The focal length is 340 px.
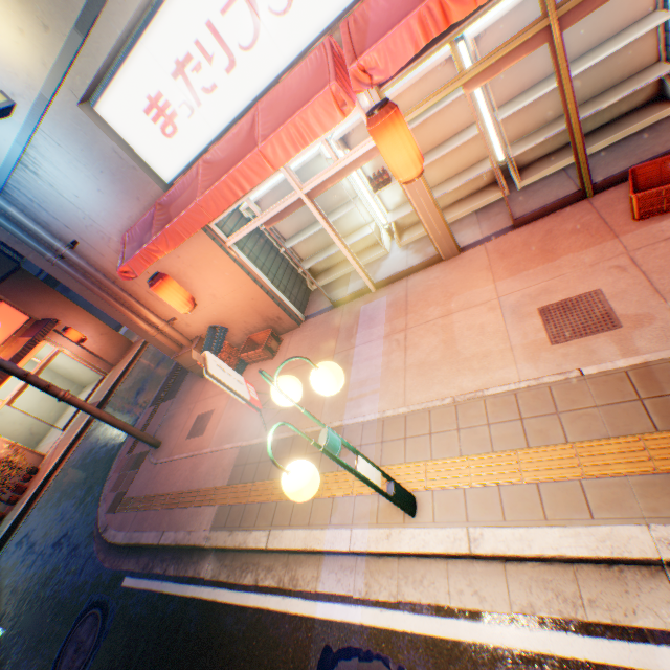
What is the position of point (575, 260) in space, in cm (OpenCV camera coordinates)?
(325, -101, 453)

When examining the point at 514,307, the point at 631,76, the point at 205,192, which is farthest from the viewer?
the point at 631,76

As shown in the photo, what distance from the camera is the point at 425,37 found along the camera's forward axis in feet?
10.7

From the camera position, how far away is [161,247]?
5645 mm

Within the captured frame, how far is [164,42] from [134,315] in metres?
5.67

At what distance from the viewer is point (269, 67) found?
4.61 metres

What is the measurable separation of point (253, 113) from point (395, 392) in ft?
14.4

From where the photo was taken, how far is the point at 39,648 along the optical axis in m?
6.46

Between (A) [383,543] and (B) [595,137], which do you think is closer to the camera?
(A) [383,543]

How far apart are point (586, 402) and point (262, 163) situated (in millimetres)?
4644

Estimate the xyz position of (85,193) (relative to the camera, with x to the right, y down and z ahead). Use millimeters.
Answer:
(-4655, -2645, 6246)

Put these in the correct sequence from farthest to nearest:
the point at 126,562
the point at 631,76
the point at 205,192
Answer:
the point at 126,562 → the point at 631,76 → the point at 205,192

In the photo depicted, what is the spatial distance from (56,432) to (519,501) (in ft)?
65.1

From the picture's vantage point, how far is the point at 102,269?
7.64m

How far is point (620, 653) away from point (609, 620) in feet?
0.60

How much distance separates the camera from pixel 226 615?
4.49 meters

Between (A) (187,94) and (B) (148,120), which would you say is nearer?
(A) (187,94)

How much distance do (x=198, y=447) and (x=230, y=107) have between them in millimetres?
6431

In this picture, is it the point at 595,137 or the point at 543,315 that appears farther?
the point at 595,137

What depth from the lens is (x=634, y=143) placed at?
5250 millimetres

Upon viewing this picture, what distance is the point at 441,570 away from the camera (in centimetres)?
335

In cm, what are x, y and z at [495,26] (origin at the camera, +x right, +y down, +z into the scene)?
(247, -474, 515)

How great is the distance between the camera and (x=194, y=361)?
902 cm
